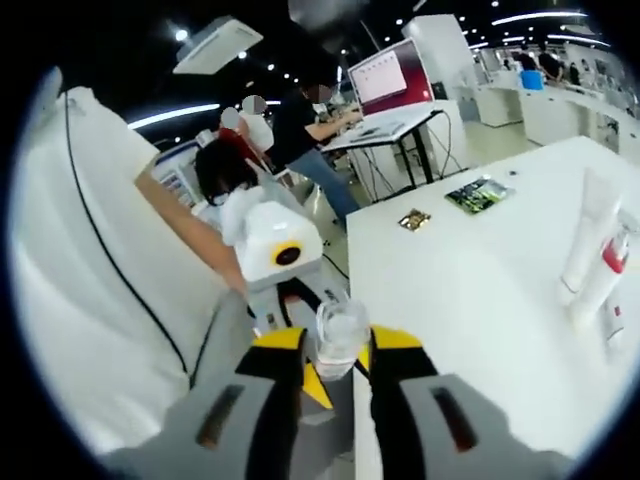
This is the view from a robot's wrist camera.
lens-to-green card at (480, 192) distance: 0.41m
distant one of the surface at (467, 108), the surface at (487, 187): the surface at (467, 108)
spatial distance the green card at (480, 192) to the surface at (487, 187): 0.03m
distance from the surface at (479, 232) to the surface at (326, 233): 1.77m
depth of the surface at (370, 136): 0.50m
